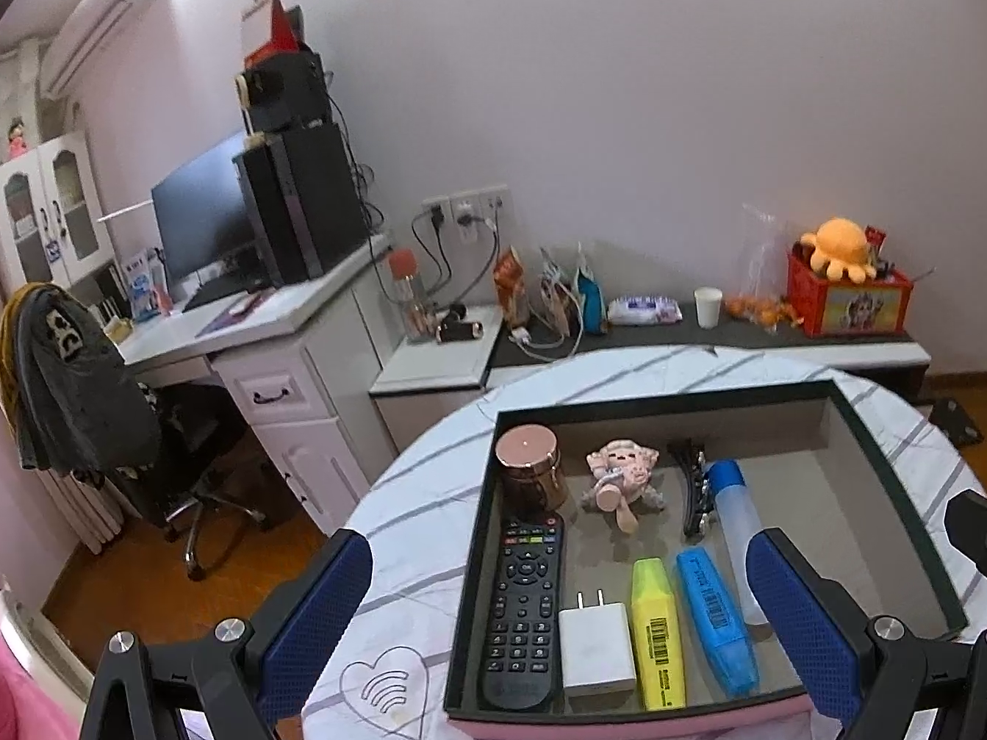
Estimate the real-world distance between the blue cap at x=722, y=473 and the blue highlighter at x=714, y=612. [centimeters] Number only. 10.8
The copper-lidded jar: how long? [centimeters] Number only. 6.5
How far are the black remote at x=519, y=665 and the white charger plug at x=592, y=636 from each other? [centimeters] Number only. 4.5
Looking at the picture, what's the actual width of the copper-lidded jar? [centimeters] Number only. 4.1
